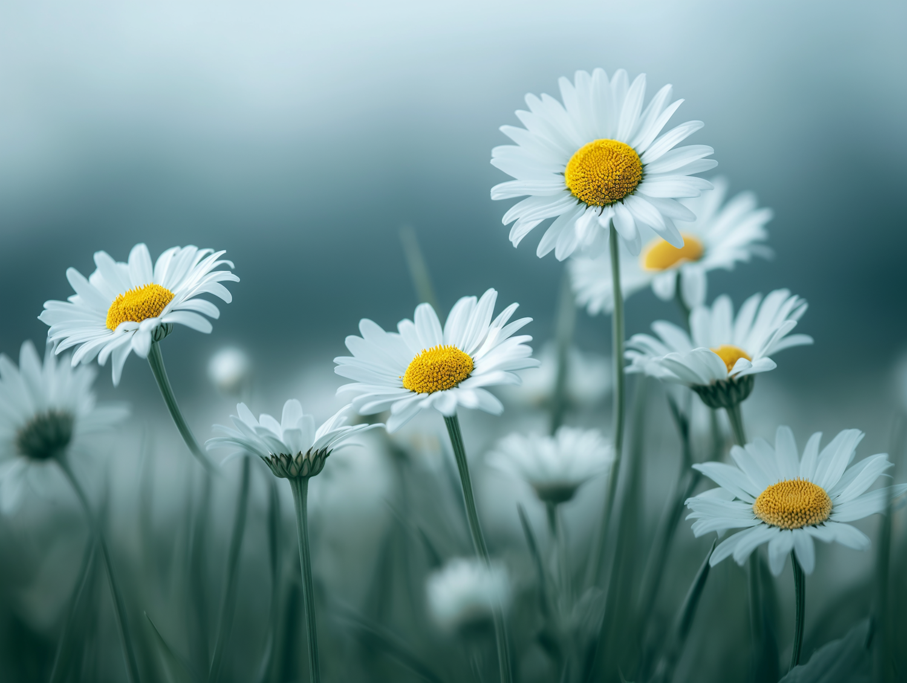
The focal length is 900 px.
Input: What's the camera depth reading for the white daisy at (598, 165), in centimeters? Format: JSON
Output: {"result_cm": 20.3}
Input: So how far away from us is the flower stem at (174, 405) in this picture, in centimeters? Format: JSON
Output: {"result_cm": 19.1}
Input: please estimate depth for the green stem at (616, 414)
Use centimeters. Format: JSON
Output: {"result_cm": 20.3}
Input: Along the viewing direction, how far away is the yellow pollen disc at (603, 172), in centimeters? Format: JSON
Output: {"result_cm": 20.1}
